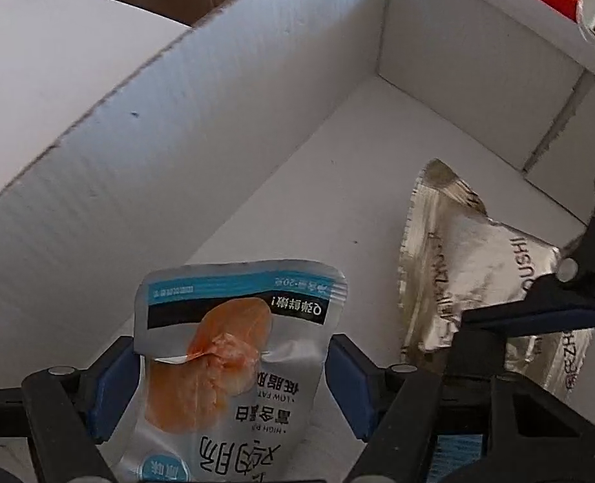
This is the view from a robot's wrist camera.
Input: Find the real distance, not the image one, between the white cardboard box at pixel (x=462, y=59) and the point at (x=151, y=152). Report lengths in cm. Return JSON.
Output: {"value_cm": 15.2}
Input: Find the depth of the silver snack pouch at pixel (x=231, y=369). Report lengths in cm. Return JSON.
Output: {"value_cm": 14.4}
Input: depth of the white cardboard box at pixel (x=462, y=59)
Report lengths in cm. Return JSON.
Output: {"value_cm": 21.0}
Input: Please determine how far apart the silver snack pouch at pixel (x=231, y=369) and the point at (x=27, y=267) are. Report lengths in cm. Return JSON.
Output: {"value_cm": 7.0}
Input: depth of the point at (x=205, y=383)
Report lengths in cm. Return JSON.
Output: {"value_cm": 14.2}
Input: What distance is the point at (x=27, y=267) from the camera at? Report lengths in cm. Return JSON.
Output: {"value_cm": 13.1}
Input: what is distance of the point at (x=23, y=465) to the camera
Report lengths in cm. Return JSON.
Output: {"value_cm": 17.2}
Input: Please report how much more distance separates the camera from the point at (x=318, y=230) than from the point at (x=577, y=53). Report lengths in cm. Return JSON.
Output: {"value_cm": 6.4}
